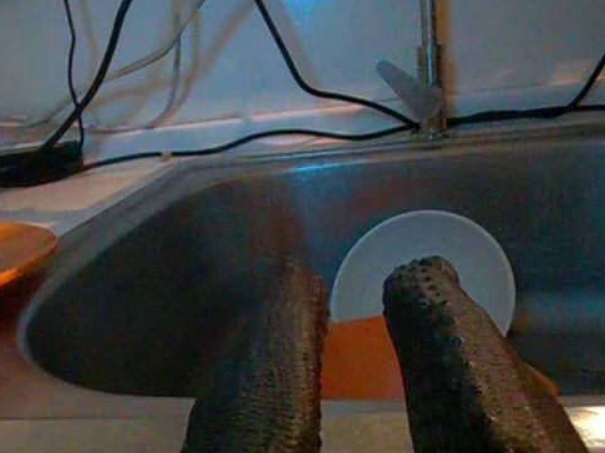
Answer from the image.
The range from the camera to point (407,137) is 20.9 inches.
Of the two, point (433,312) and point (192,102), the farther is point (192,102).
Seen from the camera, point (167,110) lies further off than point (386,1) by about 3.3 inches.
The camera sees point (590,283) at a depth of 18.3 inches.
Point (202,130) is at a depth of 23.5 inches.
